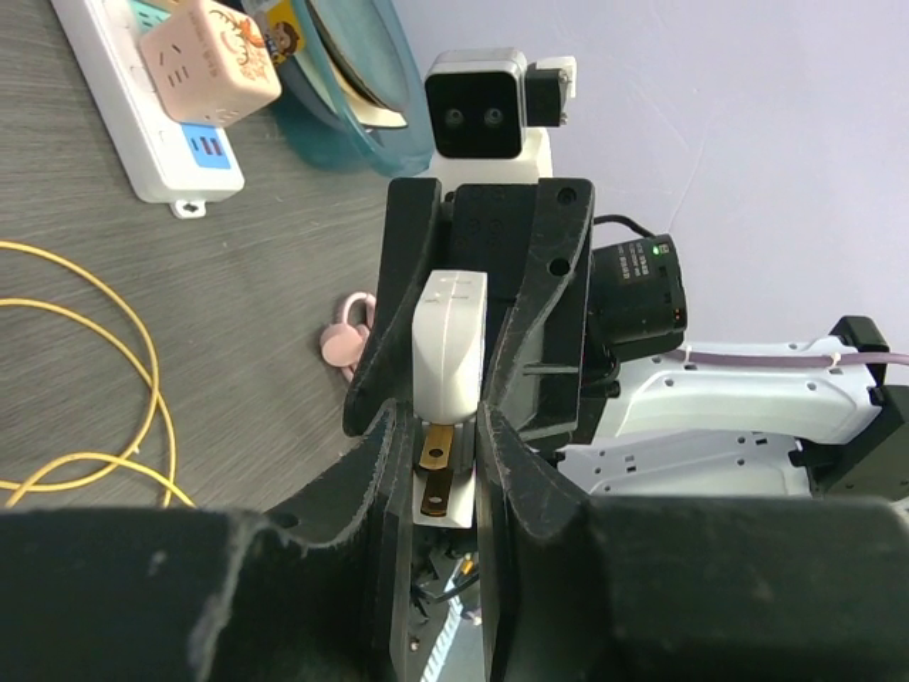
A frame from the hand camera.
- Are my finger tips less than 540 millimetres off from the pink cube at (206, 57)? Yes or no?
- yes
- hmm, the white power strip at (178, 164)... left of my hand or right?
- left
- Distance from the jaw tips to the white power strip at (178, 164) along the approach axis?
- 23.8 centimetres
